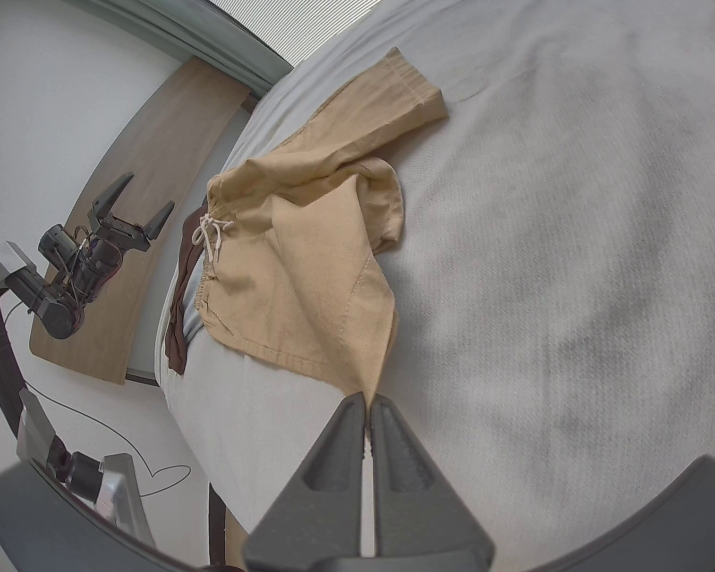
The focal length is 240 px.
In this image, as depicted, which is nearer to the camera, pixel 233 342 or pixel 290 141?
pixel 233 342

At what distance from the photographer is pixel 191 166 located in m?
0.868

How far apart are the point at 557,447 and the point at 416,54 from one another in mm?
423

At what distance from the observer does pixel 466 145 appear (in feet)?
0.510

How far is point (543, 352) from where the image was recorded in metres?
0.095

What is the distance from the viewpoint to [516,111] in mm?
131

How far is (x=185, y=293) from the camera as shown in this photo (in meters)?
0.445

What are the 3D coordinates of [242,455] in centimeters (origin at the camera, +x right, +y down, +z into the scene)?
(-12.5, 18.4, 22.3)

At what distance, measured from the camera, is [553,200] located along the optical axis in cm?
10.8

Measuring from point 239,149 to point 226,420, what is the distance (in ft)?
2.972

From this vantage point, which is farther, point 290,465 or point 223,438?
point 223,438

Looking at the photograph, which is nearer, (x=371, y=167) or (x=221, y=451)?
(x=371, y=167)

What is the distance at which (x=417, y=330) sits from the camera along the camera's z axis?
0.144 m

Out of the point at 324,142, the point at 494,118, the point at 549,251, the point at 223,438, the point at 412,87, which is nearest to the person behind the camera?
the point at 549,251

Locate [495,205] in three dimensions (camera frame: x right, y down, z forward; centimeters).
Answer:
(8.4, -4.8, 13.2)

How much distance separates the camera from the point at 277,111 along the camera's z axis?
0.639m

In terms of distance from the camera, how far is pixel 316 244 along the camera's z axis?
0.155 m

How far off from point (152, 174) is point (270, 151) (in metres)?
0.741

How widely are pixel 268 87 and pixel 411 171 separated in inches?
53.95

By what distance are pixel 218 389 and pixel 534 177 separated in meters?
0.409

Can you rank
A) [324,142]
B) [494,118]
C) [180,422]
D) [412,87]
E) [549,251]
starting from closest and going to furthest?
[549,251]
[494,118]
[412,87]
[324,142]
[180,422]

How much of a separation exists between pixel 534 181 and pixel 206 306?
1.516 ft

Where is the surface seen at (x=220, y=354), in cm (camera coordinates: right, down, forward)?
(-20.0, 10.2, 32.6)
